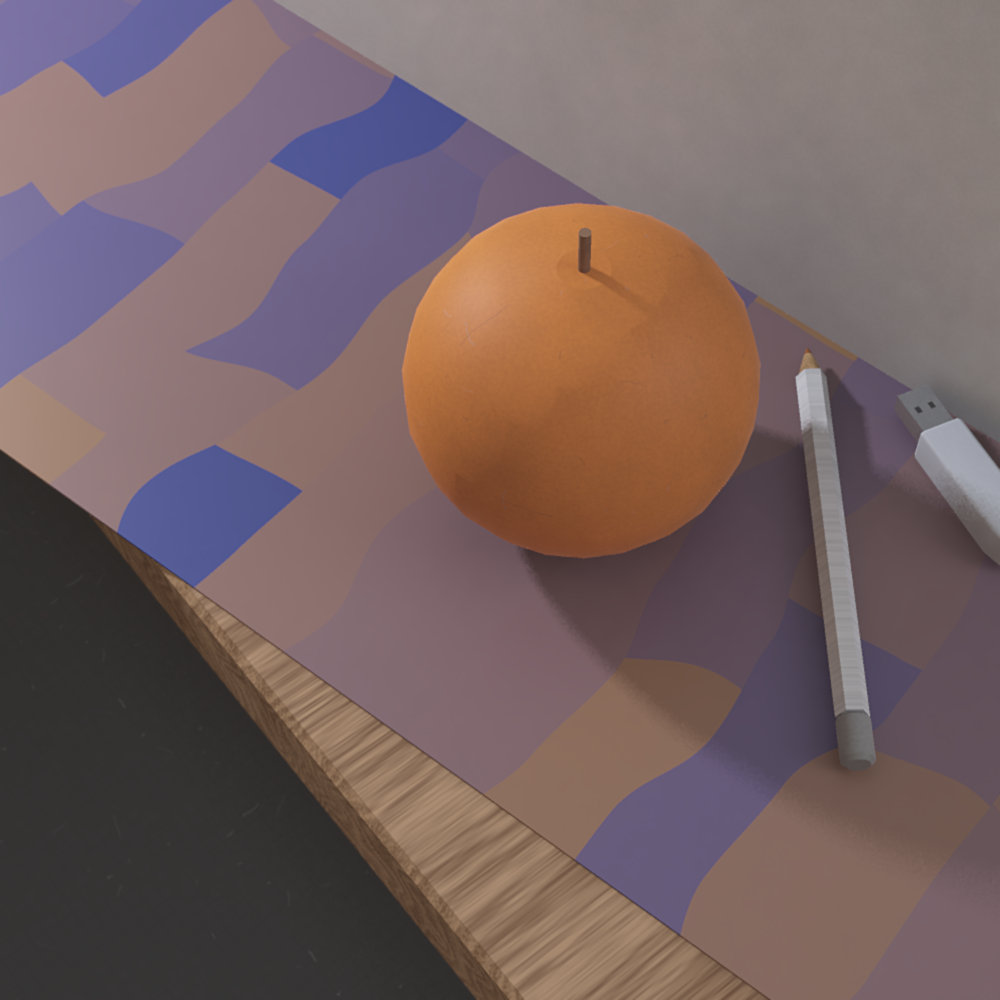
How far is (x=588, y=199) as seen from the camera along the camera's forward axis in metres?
0.45

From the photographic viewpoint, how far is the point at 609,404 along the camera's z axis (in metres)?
0.34

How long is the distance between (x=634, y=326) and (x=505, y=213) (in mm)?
121

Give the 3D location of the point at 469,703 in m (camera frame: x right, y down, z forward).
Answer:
(-0.006, 0.043, 0.366)

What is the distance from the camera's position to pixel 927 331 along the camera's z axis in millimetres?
396

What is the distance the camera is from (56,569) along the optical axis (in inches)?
54.90

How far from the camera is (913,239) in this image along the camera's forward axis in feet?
1.25

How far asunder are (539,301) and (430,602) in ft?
0.25

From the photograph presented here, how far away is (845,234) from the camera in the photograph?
39.4 centimetres

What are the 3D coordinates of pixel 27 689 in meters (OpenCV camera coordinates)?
(-0.362, 0.145, 1.331)

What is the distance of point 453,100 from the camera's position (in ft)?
1.54

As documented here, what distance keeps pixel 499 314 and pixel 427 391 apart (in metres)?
0.02

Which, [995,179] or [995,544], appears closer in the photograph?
[995,179]

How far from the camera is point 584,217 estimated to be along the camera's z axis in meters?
0.35

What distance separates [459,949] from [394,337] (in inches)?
6.02

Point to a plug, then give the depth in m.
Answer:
(955, 465), 0.387 m

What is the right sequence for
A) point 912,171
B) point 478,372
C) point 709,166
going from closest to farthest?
point 478,372 < point 912,171 < point 709,166
